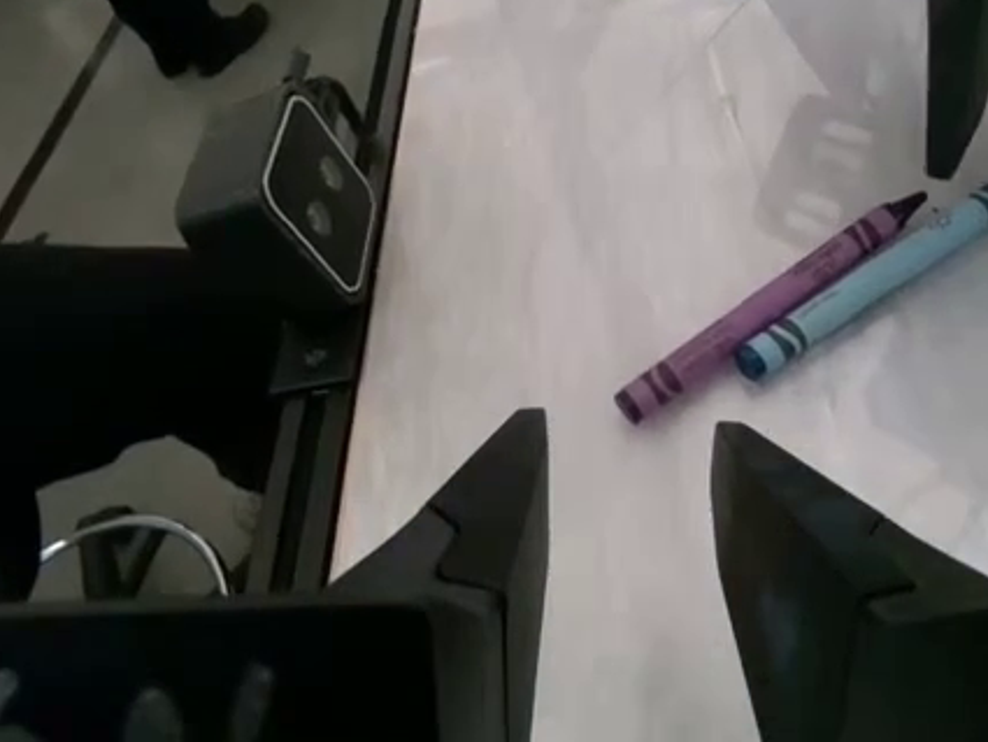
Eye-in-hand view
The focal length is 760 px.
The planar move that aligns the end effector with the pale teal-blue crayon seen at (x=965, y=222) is 8.8 cm right and 1.6 cm up.
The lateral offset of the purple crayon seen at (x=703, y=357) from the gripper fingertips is 2.3 cm right.
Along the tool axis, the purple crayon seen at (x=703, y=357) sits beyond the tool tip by 6.7 cm.
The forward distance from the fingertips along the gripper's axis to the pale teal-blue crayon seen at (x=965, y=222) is 8.3 cm.
